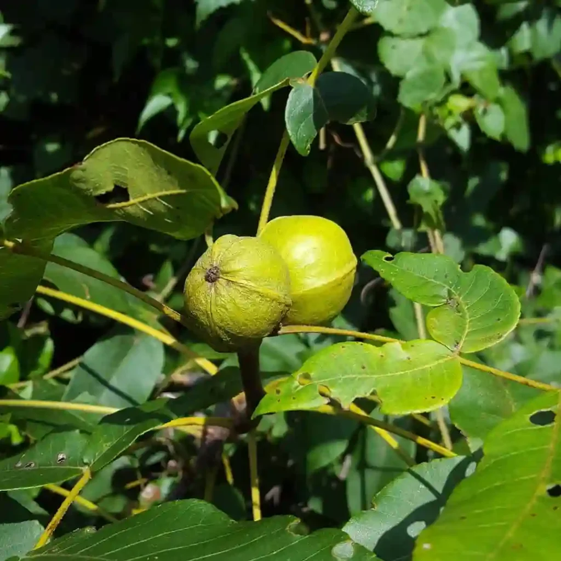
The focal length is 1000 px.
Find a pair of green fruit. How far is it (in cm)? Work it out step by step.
Pixel: (270, 281)
Opposite edges: (186, 313), (351, 248)
Size in pixels = √((351 − 186)² + (313 − 248)²) = 177 px
True size ≈ 5.1 cm
Distance = focal length × true size ÷ size in pixels = 1000 × 5.1 ÷ 177 = 28.8 cm
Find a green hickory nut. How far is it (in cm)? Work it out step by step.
Pixel: (236, 292)
Opposite edges: (213, 347), (261, 239)
Size in pixels = √((261 − 213)² + (347 − 239)²) = 118 px
True size ≈ 3.3 cm
Distance = focal length × true size ÷ size in pixels = 1000 × 3.3 ÷ 118 = 28.0 cm
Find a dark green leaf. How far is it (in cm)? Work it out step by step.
Pixel: (202, 539)
Opposite edges: (26, 556), (373, 556)
Size in pixels = 373 − 26 = 347 px
True size ≈ 9.0 cm
Distance = focal length × true size ÷ size in pixels = 1000 × 9.0 ÷ 347 = 25.9 cm
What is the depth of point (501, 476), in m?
0.246
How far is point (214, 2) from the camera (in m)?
0.411
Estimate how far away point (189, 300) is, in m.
0.285
